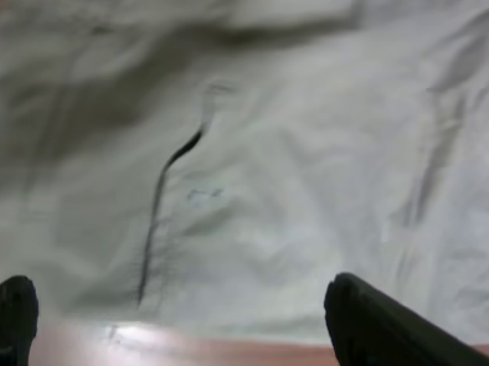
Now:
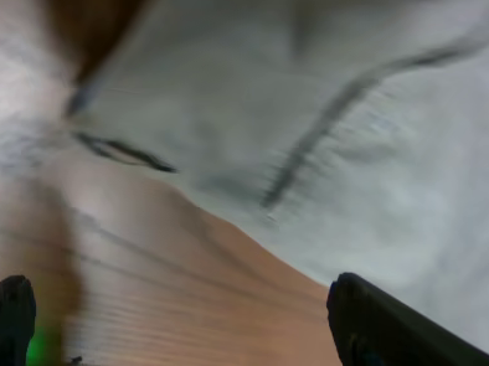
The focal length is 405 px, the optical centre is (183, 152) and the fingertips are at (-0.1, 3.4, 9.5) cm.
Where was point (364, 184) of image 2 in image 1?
[221, 247]
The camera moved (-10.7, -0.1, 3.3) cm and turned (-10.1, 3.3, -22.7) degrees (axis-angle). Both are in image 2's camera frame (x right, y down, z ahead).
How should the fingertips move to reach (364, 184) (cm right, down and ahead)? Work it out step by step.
Match in image 1: (221, 247)
Lens distortion: small
With the camera's turn undone = (221, 247) rotated by (10.1, -3.3, 22.7) degrees = (173, 178)
Parallax in x = 173 - 364 = -191 px
Pixels from centre = 173 - 183 = -10 px
Depth = (focal length * move right - pixels from centre * move ahead) / parallax = (405 * (-10.7) - (-10) * 3.3) / (-191) = (-4333.5 - (-33)) / (-191) = -4300.5 / (-191) = 22.5 cm
Right of the camera = (x - centre x) * depth / focal length = (364 - 183) * 22.5 / 405 = 10.1 cm
Down from the camera = (y - centre y) * depth / focal length = (184 - 152) * 22.5 / 405 = 1.8 cm
Offset = (right, down, depth) - fingertips = (10.1, 1.8, 22.5) - (-0.1, 3.4, 9.5) = (10.2, -1.6, 13.0) cm
Between the fingers? no
